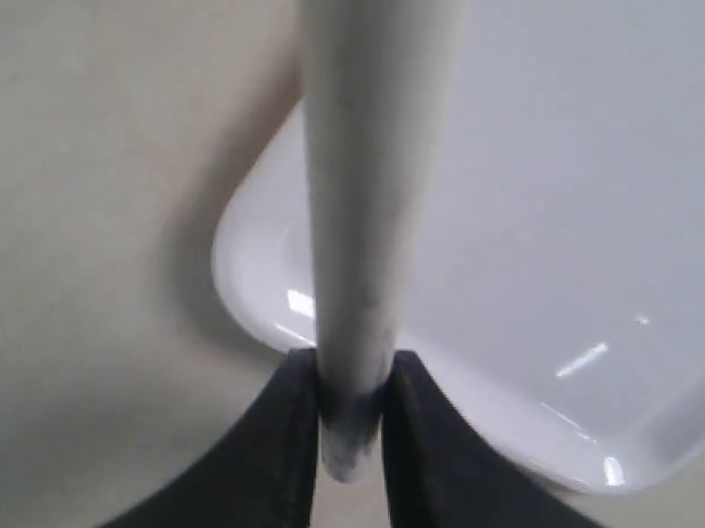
How far away does the spot at x=47, y=369 sit from the point where this was shot? Answer: approx. 158 mm
how far is it the spot at x=396, y=399 to the spot at x=490, y=269 Answer: approx. 77 mm
what is distance of the spot at x=490, y=269 to the camera Answer: approx. 164 mm
Looking at this photo, what's the depth of the spot at x=279, y=426? Answer: approx. 85 mm
Could you tell me how far apart the spot at x=94, y=246 and the spot at x=544, y=442 really are? Answer: approx. 160 mm
What's the distance from my viewpoint to the spot at x=64, y=52? Answer: approx. 117 mm
the depth at the spot at x=94, y=246? Answer: approx. 142 mm
